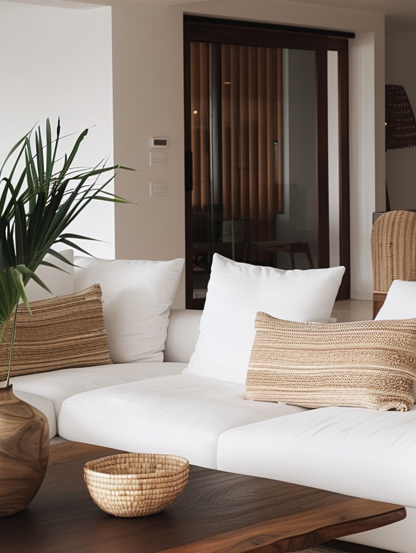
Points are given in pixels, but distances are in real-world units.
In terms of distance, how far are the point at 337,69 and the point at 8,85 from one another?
3.13 m

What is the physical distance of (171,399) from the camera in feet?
11.7

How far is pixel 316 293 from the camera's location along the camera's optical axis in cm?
387

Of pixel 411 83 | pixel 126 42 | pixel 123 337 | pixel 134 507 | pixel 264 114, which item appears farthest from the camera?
pixel 411 83

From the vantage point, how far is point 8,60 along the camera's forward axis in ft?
25.8

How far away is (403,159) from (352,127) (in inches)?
60.2

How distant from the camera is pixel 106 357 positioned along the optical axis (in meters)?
4.38

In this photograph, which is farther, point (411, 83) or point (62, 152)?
point (411, 83)

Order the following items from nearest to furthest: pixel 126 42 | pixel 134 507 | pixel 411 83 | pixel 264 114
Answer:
pixel 134 507
pixel 126 42
pixel 264 114
pixel 411 83

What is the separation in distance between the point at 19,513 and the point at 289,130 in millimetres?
6957

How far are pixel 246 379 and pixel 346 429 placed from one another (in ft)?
2.48

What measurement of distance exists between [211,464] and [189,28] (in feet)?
17.9

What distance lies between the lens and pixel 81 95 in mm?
7496

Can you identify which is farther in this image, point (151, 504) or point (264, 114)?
point (264, 114)

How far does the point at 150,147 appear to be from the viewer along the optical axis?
760 centimetres

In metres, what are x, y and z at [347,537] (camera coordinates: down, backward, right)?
(0.81, -3.10, 0.44)

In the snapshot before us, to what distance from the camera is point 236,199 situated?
8.63 meters

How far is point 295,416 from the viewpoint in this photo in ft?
10.7

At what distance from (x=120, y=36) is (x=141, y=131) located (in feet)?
2.31

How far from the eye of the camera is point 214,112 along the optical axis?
27.5ft

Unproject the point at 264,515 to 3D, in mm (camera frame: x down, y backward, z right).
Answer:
(565, -2355, 135)

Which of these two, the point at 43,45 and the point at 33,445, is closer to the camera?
the point at 33,445

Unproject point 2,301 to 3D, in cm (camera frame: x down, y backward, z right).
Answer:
(6, -234, -48)
